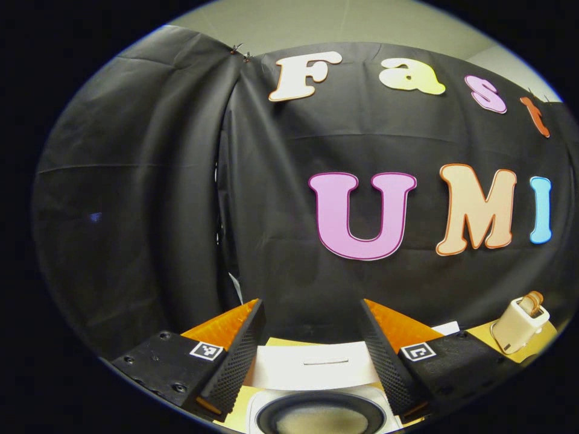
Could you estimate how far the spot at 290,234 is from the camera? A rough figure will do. 56 centimetres.
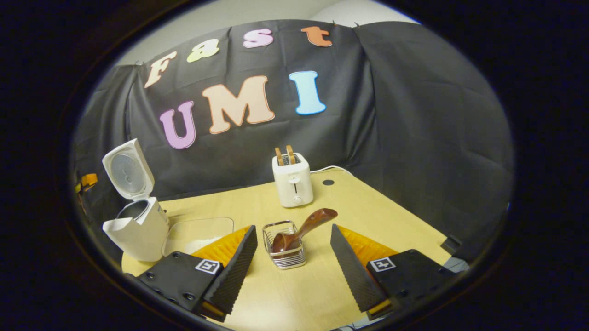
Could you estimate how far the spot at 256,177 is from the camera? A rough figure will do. 82 centimetres.
